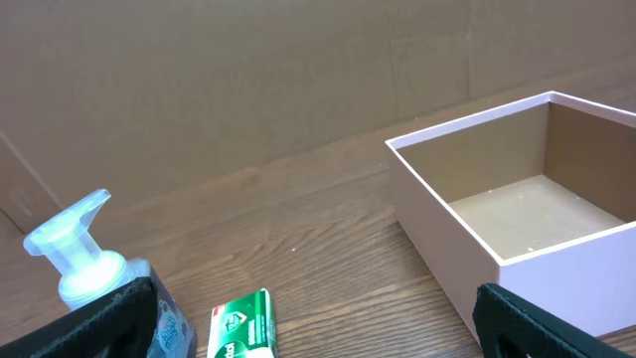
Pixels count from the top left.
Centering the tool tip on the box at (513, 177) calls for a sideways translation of 23 centimeters right.
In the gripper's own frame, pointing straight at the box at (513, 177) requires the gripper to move down.
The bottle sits 20 centimeters from the gripper's fingertips.
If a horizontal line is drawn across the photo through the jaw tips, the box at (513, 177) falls above it.
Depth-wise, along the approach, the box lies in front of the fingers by 27 centimeters.
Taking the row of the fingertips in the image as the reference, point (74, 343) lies below it.
